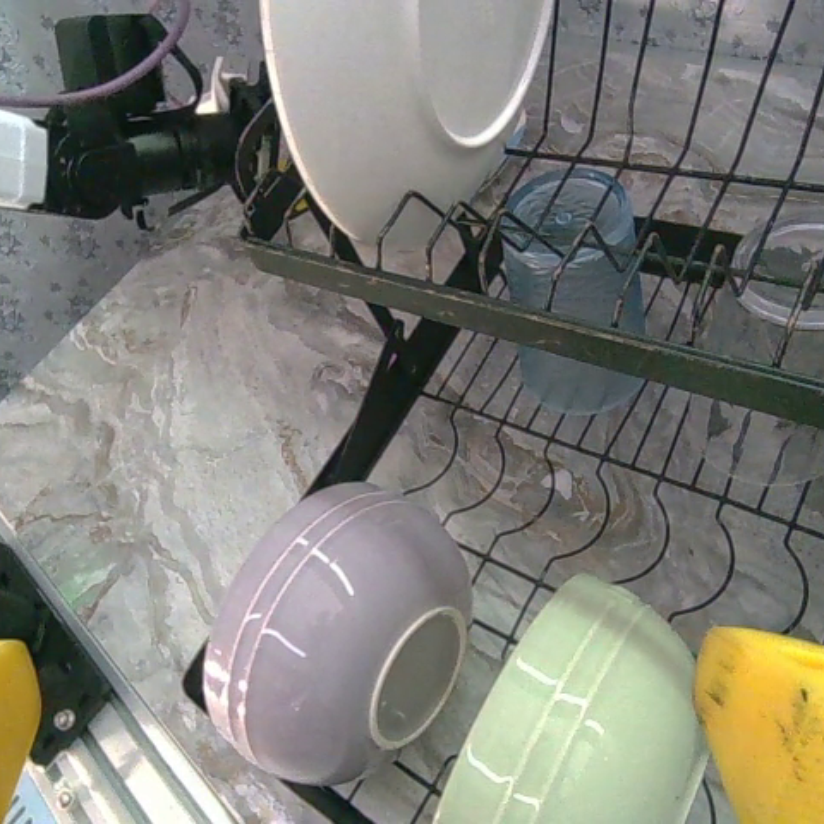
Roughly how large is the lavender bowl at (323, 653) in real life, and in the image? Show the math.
Actual size ≈ 14.2 cm
Edge pixels: (266, 771), (415, 503)
Size in pixels = √((415 - 266)² + (771 - 503)²) = 307 px
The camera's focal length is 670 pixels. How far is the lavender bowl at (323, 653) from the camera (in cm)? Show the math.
Depth = focal length · actual size / size in pixels = 670 · 14.2 / 307 = 31.0 cm
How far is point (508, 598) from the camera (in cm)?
41.9
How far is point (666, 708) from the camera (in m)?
0.239
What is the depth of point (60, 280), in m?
0.750
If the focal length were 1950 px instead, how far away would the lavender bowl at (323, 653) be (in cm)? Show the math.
Depth = focal length · actual size / size in pixels = 1950 · 14.2 / 307 = 90.2 cm
